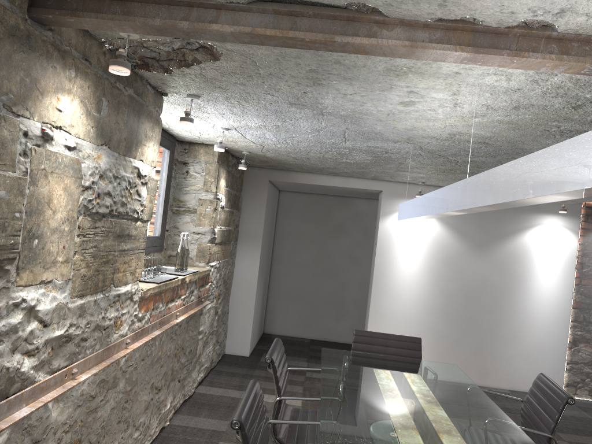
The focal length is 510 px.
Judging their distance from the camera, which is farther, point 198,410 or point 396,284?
point 396,284

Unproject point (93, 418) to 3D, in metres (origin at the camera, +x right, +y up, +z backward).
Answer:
(-0.94, -0.91, -2.37)

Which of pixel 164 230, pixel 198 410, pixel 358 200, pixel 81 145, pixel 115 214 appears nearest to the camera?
pixel 81 145

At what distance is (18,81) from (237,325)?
4.55 m

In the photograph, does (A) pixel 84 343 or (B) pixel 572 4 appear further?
(A) pixel 84 343

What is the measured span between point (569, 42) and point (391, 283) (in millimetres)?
4385

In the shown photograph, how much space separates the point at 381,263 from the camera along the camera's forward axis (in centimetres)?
574

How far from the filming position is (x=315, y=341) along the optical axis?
7.02 meters

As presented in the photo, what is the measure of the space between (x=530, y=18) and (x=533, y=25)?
69mm

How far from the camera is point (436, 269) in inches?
225

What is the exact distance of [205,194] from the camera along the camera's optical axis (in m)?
4.49

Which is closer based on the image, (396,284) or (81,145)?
(81,145)

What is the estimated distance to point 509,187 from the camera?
4.55 ft

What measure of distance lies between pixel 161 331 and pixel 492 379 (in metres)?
4.07

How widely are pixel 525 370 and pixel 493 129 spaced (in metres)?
3.85

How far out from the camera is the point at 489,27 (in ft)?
4.98

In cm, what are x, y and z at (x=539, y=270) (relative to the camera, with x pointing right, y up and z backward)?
(268, -54, -565)

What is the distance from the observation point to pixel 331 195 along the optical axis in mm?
7153

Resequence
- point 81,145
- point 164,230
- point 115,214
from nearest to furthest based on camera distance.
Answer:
point 81,145, point 115,214, point 164,230

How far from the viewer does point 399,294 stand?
572cm

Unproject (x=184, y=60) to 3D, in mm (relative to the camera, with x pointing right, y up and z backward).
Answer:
(-484, 703, -2231)

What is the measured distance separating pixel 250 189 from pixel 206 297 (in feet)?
5.84

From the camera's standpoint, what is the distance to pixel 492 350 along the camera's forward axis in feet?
18.6
